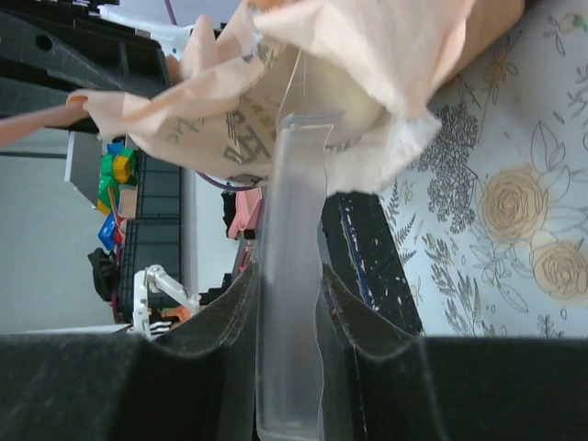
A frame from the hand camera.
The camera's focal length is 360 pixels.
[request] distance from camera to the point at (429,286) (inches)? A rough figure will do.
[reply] 10 inches, roughly.
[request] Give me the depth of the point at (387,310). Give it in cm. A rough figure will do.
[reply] Roughly 32 centimetres.
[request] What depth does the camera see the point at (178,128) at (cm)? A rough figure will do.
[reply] Maybe 17 centimetres.
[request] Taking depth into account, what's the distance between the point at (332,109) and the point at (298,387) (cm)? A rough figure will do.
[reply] I'd say 11 centimetres.
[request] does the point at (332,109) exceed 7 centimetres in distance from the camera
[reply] yep
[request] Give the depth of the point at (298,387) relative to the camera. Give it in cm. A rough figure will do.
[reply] Roughly 11 centimetres.
